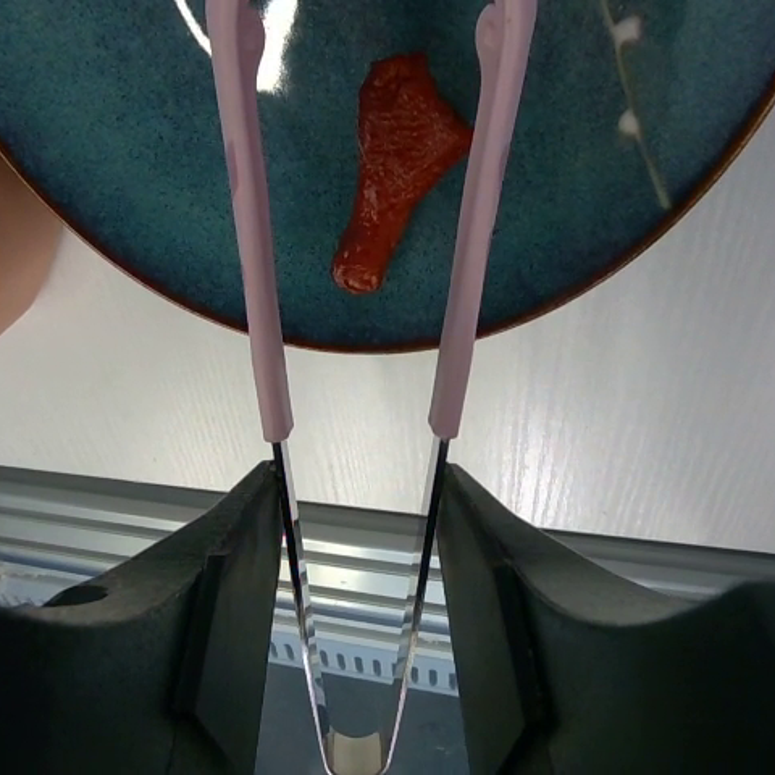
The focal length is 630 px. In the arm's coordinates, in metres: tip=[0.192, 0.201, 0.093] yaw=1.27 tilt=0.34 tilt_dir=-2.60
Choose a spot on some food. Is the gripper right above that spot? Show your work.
Food: pixel (412, 136)
Where the gripper would land: (407, 348)
Gap right in the image ≈ -0.001 m
Gap up in the image ≈ 0.061 m
Image right, in the arm's axes = (cos(yaw), sin(yaw)) = (cos(1.27), sin(1.27)) = (0.296, 0.955)
Image up, in the arm's axes = (-sin(yaw), cos(yaw)) = (-0.955, 0.296)
Move = gap right × image right + gap up × image up = -0.001 × (0.296, 0.955) + 0.061 × (-0.955, 0.296) = (-0.059, 0.017) m
New position = tip + move = (0.192, 0.201) + (-0.059, 0.017) = (0.133, 0.218) m
Distance to move = √((-0.059)² + 0.017²) = 0.061 m
Lined up (within 0.02 m)? 0.061 ≥ 0.02, so no
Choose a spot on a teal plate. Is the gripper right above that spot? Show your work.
Teal plate: pixel (89, 89)
Where the gripper would land: (407, 348)
Gap right in the image ≈ -0.095 m
Gap up in the image ≈ 0.068 m
Image right, in the arm's axes = (cos(yaw), sin(yaw)) = (cos(1.27), sin(1.27)) = (0.296, 0.955)
Image up, in the arm's axes = (-sin(yaw), cos(yaw)) = (-0.955, 0.296)
Move = gap right × image right + gap up × image up = -0.095 × (0.296, 0.955) + 0.068 × (-0.955, 0.296) = (-0.093, -0.071) m
New position = tip + move = (0.192, 0.201) + (-0.093, -0.071) = (0.099, 0.130) m
Distance to move = √((-0.093)² + (-0.071)²) = 0.117 m
Lined up (within 0.02 m)? 0.117 ≥ 0.02, so no
